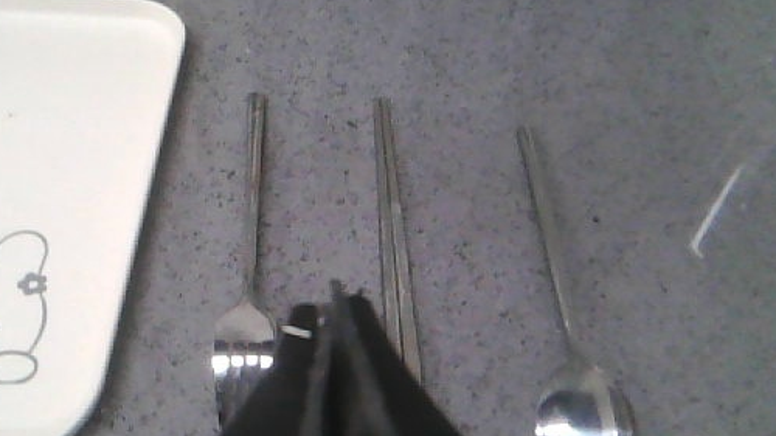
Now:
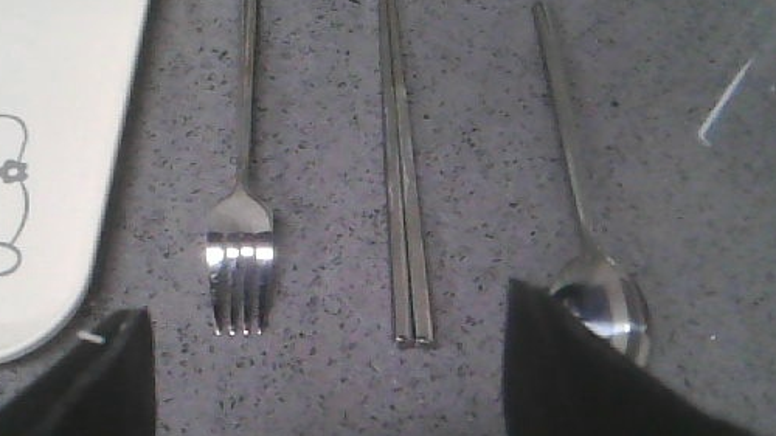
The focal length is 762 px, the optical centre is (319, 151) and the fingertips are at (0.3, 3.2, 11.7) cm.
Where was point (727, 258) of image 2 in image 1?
[708, 366]
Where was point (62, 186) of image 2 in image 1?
[79, 298]
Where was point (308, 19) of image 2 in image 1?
[310, 141]
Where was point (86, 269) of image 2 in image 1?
[98, 377]
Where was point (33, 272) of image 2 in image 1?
[48, 379]
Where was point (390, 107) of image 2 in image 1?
[386, 223]
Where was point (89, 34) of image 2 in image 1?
[108, 157]
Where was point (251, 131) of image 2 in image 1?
[257, 245]
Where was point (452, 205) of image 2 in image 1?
[445, 315]
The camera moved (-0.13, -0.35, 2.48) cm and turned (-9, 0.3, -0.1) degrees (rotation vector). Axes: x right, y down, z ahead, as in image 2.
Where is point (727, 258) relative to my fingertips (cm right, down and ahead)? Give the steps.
In image 1: (708, 366)
Lens distortion: small
With the camera's turn undone = (708, 366) rotated by (9, -0.3, 0.1) degrees = (691, 242)
Parallax in x = 691 - 727 = -36 px
Pixels from centre = 691 - 319 = 372 px
Depth = (focal length * move right - pixels from centre * move ahead) / parallax = (762 * (-0.13) - 372 * 2.48) / (-36) = (-99.06 - 922.56) / (-36) = -1021.62 / (-36) = 28.4 cm
Right of the camera ≈ 15.1 cm
Down from the camera ≈ 3.9 cm
Offset = (right, down, depth) - fingertips = (15.1, 3.9, 28.4) - (0.3, 3.2, 11.7) = (14.8, 0.7, 16.7) cm
Between the fingers? no
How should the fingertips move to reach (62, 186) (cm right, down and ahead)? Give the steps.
In image 1: (79, 298)
Lens distortion: small
With the camera's turn undone = (79, 298) rotated by (9, -0.3, 0.1) degrees = (79, 176)
Parallax in x = 79 - 62 = 17 px
Pixels from centre = 79 - 319 = -240 px
Depth = (focal length * move right - pixels from centre * move ahead) / parallax = (762 * (-0.13) - (-240) * 2.48) / 17 = (-99.06 - (-595.2)) / 17 = 496.14 / 17 = 29.2 cm
Right of the camera = (x - centre x) * depth / focal length = (62 - 319) * 29.2 / 762 = -9.8 cm
Down from the camera = (y - centre y) * depth / focal length = (186 - 151) * 29.2 / 762 = 1.3 cm
Offset = (right, down, depth) - fingertips = (-9.8, 1.3, 29.2) - (0.3, 3.2, 11.7) = (-10.1, -1.9, 17.5) cm
Between the fingers? no
